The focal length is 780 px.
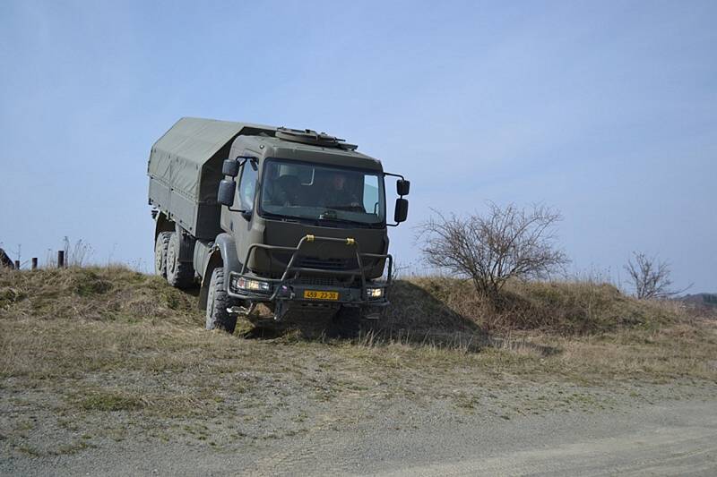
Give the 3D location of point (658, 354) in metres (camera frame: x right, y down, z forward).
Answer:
(5.70, 2.22, 14.80)

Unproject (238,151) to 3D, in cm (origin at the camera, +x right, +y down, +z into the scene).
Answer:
(-206, -150, 1343)

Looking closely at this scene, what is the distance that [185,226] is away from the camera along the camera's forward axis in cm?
1459

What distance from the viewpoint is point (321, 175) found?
1231cm

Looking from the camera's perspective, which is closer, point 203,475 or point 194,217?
point 203,475

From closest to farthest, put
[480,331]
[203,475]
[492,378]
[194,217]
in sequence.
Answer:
[203,475]
[492,378]
[194,217]
[480,331]

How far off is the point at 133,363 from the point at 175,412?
227 centimetres

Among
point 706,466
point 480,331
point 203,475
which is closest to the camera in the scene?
point 203,475

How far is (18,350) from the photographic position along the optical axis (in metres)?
9.73

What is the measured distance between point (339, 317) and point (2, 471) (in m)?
8.42

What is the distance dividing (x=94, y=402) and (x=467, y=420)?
12.5ft

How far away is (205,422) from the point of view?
24.0 feet

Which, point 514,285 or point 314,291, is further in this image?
point 514,285

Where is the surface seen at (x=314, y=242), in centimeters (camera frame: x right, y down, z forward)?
(-68, 5, 1192)

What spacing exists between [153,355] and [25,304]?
4462mm

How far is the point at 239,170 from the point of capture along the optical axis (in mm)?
12875

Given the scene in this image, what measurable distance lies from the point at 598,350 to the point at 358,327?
488 centimetres

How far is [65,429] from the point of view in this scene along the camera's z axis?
6.71 meters

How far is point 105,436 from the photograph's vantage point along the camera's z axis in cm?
661

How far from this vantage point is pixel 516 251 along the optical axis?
18.0 metres

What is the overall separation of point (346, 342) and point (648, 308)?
10.6 metres

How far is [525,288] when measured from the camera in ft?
62.1

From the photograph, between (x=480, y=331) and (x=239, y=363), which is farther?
(x=480, y=331)
